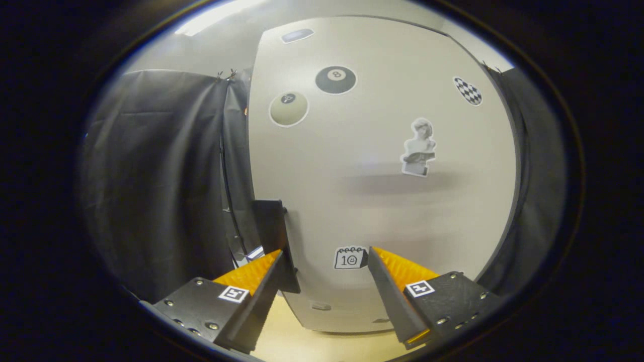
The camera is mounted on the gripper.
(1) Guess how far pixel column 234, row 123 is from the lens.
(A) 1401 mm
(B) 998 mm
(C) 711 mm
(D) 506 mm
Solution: C
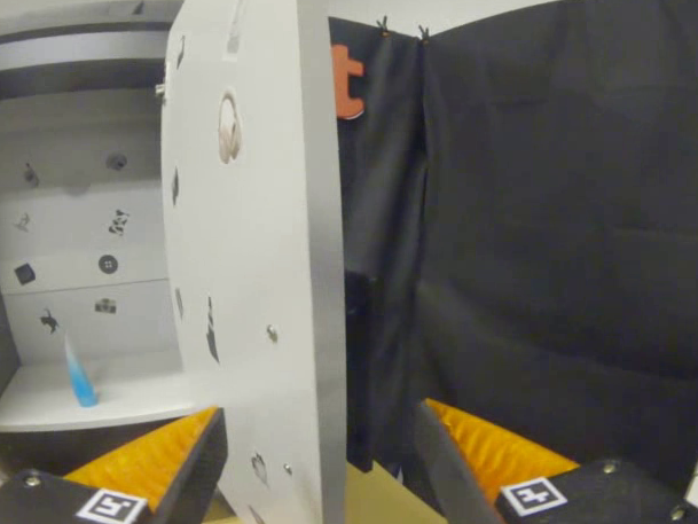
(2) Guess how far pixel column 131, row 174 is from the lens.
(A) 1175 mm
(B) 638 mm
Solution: B
